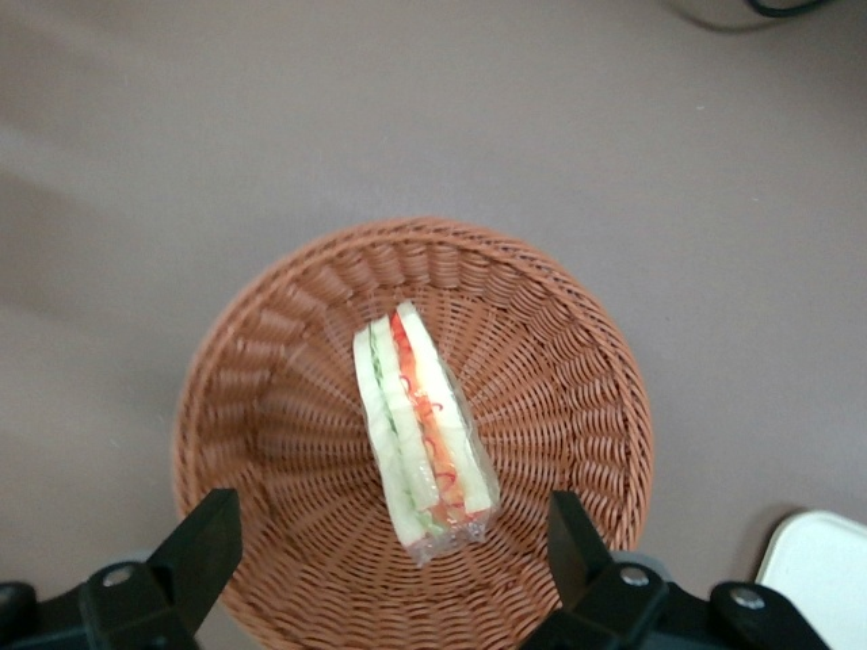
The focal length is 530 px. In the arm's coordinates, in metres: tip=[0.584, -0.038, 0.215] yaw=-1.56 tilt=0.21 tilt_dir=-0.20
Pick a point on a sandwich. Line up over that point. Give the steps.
Sandwich: at (420, 435)
Going straight down, the gripper lands at: (403, 442)
Offset right in the picture ≈ 0.008 m
Offset up in the picture ≈ 0.004 m
Picture right, in the arm's axes = (cos(yaw), sin(yaw)) = (cos(-1.56), sin(-1.56)) = (0.011, -1.000)
Picture up, in the arm's axes = (-sin(yaw), cos(yaw)) = (1.000, 0.011)
Move = offset right × picture right + offset up × picture up = 0.008 × (0.011, -1.000) + 0.004 × (1.000, 0.011) = (0.004, -0.008) m
Target = tip + move = (0.584, -0.038) + (0.004, -0.008) = (0.588, -0.046) m
Length of the move = √(0.004² + (-0.008)²) = 0.009 m
Lined up to begin with (within 0.02 m)? 0.009 < 0.02, so yes
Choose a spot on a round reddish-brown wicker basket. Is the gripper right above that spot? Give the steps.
Round reddish-brown wicker basket: at (270, 364)
Going straight down, the gripper lands at: (403, 442)
Offset right in the picture ≈ -0.091 m
Offset up in the picture ≈ 0.039 m
Picture right, in the arm's axes = (cos(yaw), sin(yaw)) = (cos(-1.56), sin(-1.56)) = (0.011, -1.000)
Picture up, in the arm's axes = (-sin(yaw), cos(yaw)) = (1.000, 0.011)
Move = offset right × picture right + offset up × picture up = -0.091 × (0.011, -1.000) + 0.039 × (1.000, 0.011) = (0.038, 0.091) m
Target = tip + move = (0.584, -0.038) + (0.038, 0.091) = (0.622, 0.053) m
Length of the move = √(0.038² + 0.091²) = 0.099 m
Lined up (within 0.02 m)? 0.099 ≥ 0.02, so no
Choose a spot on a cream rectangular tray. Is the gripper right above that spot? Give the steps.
Cream rectangular tray: at (818, 570)
Going straight down, the gripper lands at: (403, 442)
Offset right in the picture ≈ 0.303 m
Offset up in the picture ≈ -0.119 m
Picture right, in the arm's axes = (cos(yaw), sin(yaw)) = (cos(-1.56), sin(-1.56)) = (0.011, -1.000)
Picture up, in the arm's axes = (-sin(yaw), cos(yaw)) = (1.000, 0.011)
Move = offset right × picture right + offset up × picture up = 0.303 × (0.011, -1.000) + (-0.119) × (1.000, 0.011) = (-0.116, -0.304) m
Target = tip + move = (0.584, -0.038) + (-0.116, -0.304) = (0.468, -0.342) m
Length of the move = √((-0.116)² + (-0.304)²) = 0.325 m
Lined up (within 0.02 m)? 0.325 ≥ 0.02, so no
